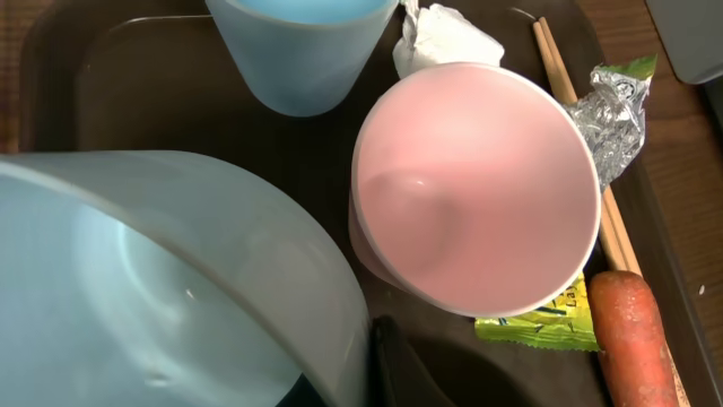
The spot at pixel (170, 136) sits 17.4 centimetres from the camera.
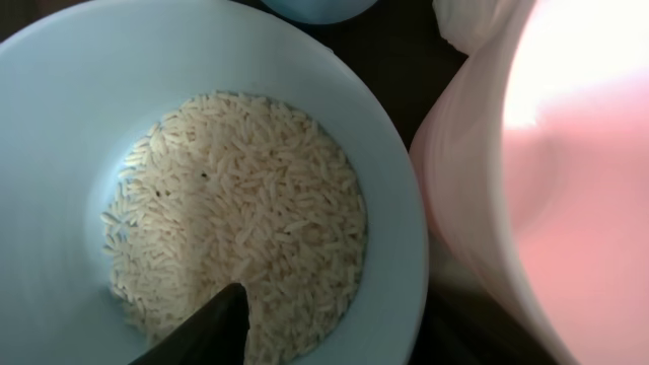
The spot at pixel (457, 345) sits 6.3 centimetres from the camera.
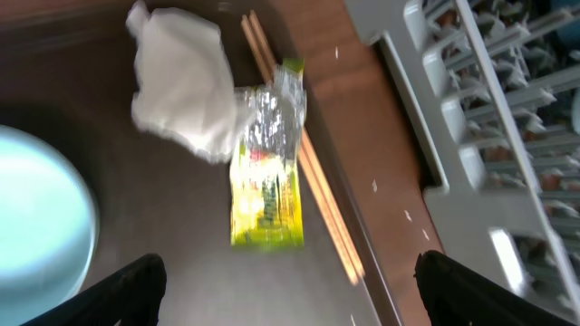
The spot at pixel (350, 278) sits 25.2 centimetres from the camera.
